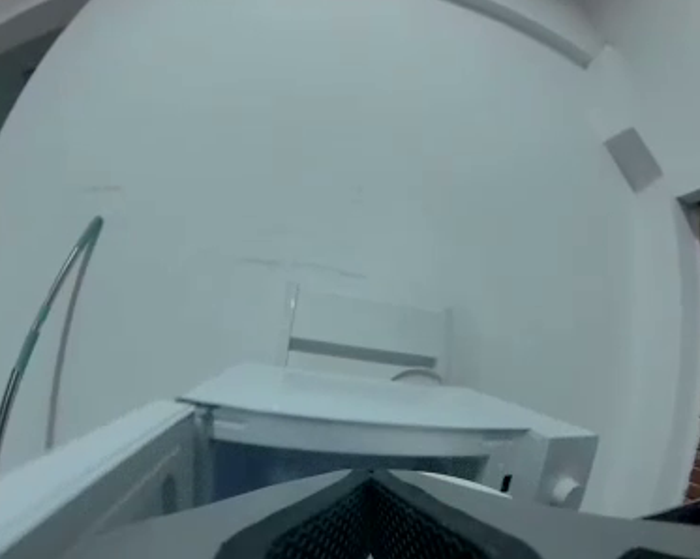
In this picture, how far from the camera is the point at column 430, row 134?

Around 71.2 centimeters.

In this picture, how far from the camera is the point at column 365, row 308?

Around 56.3 centimeters.

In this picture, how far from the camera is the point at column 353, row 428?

Around 21.8 centimeters.

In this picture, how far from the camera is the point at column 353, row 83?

Around 72.3 centimeters.

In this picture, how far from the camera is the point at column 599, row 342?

Around 64.7 centimeters.

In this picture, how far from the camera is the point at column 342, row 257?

Around 61.1 centimeters.

